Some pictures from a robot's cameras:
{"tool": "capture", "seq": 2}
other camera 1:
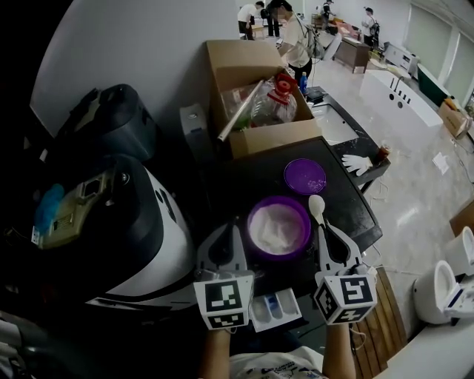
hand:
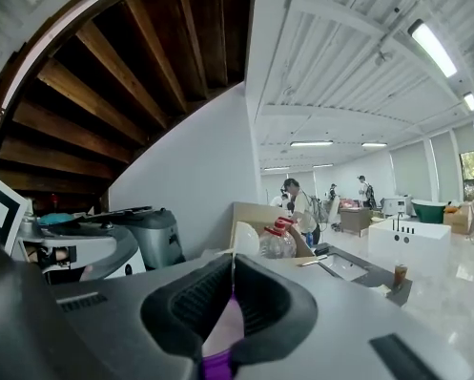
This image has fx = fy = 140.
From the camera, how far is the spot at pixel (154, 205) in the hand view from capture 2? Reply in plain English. 4.6 feet or so.
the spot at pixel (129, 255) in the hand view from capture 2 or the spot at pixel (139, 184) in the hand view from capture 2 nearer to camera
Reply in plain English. Should be the spot at pixel (129, 255) in the hand view from capture 2.
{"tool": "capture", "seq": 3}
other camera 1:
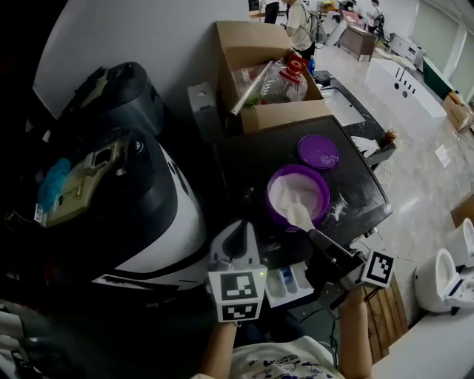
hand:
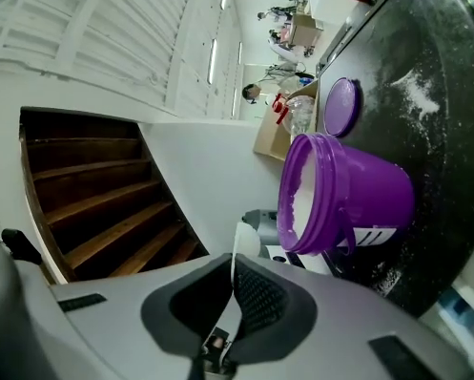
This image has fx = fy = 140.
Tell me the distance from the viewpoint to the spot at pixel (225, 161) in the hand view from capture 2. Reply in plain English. It's roughly 4.9 feet from the lens.
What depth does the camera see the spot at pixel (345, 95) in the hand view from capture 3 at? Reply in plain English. 0.9 feet.
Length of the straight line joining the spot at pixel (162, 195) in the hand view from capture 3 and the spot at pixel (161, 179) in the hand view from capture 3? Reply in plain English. About 0.6 feet apart.
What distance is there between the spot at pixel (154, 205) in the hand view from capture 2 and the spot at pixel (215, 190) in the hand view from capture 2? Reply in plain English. Roughly 2.2 feet in a straight line.
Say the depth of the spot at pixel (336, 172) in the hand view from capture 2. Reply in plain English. Its depth is about 15.0 feet.
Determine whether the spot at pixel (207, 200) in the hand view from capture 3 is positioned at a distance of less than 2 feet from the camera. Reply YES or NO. NO.
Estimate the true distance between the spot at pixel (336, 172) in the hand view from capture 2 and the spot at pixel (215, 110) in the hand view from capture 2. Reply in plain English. About 16.3 feet apart.
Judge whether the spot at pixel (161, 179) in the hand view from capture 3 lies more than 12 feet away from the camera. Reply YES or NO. NO.
